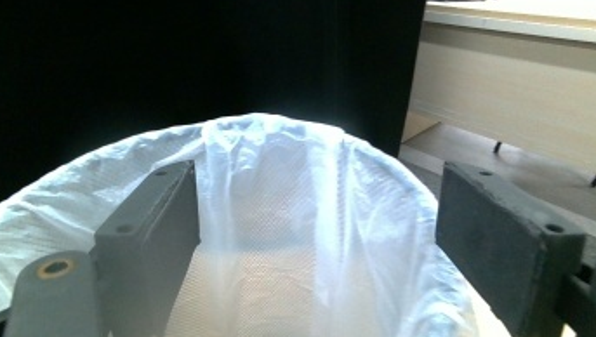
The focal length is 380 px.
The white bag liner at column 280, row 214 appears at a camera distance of 29.9 centimeters.
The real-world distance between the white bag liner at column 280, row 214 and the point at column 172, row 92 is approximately 111.4 centimeters.
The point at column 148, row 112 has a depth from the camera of 125.2 centimeters.
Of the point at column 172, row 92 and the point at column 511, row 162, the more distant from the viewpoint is the point at column 511, row 162.
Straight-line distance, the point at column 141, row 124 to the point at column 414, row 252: 123.5 centimeters.
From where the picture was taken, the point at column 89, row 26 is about 103.7 centimeters away.
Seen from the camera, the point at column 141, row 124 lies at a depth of 125.4 centimeters.
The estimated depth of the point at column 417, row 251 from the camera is 17.9 centimeters.
